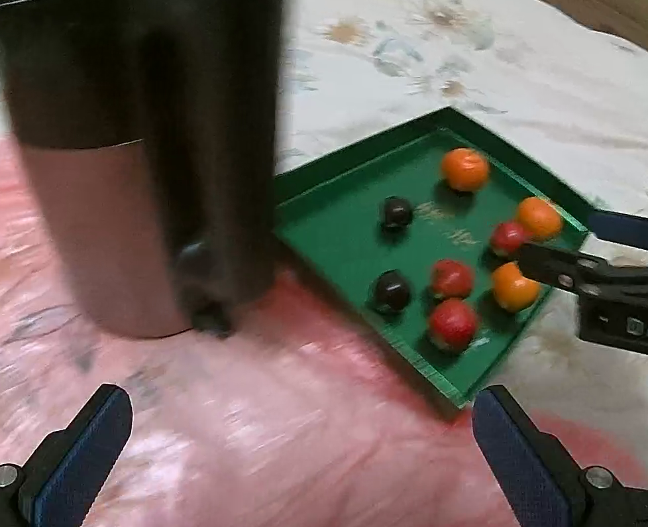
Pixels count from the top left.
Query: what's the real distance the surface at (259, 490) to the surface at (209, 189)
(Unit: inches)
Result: approximately 6.2 in
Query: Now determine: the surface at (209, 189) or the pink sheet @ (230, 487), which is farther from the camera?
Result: the pink sheet @ (230, 487)
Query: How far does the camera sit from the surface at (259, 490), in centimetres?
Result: approximately 19.2 cm
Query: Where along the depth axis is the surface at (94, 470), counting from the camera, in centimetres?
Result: approximately 7.8 cm
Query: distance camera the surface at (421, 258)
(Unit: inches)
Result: approximately 12.7 in
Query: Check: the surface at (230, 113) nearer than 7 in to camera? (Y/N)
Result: Y
